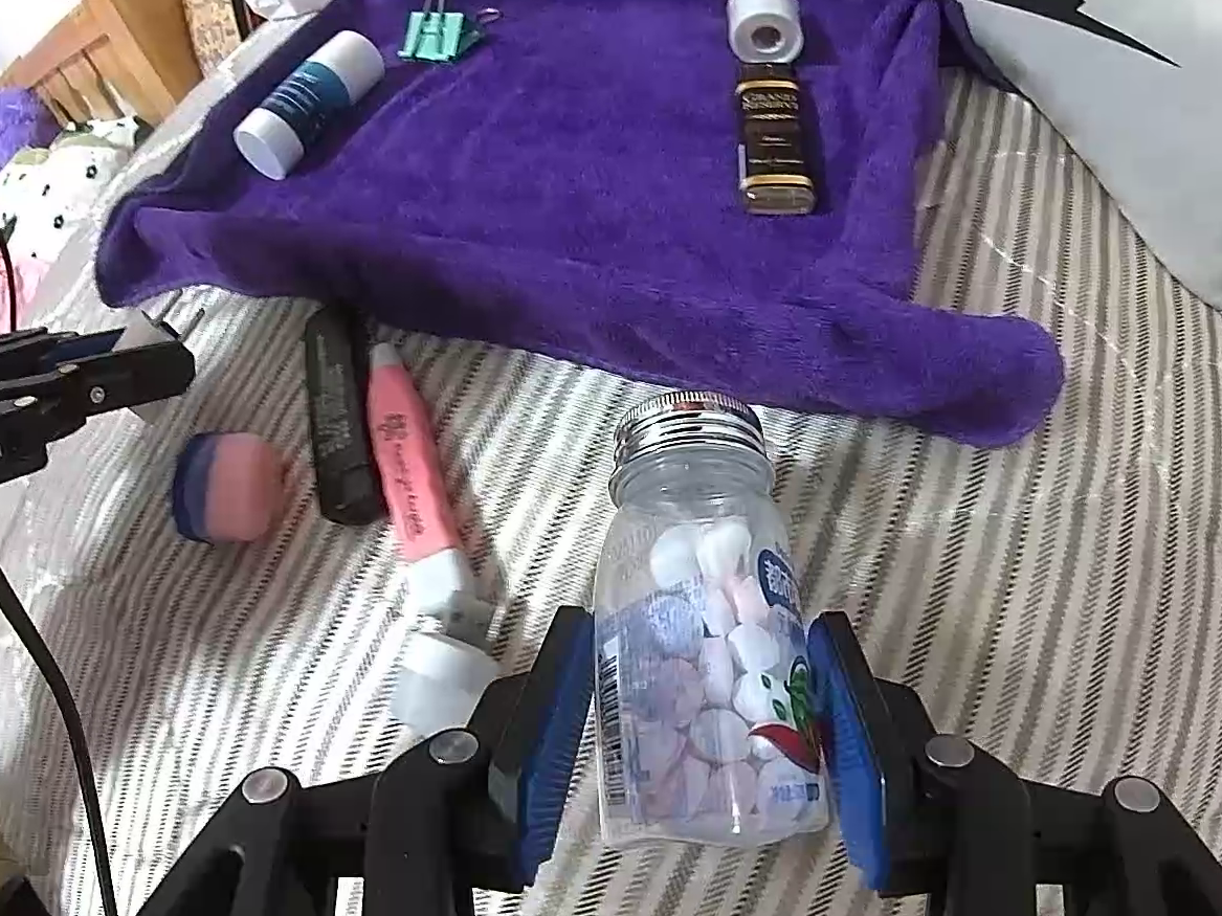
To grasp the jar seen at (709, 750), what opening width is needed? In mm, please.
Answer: 36 millimeters or so.
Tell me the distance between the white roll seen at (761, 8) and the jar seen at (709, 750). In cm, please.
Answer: 24.9 centimeters or so.
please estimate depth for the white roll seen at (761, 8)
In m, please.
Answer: Its depth is about 0.205 meters.
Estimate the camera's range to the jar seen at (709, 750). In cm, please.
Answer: It's 9.2 centimeters away.
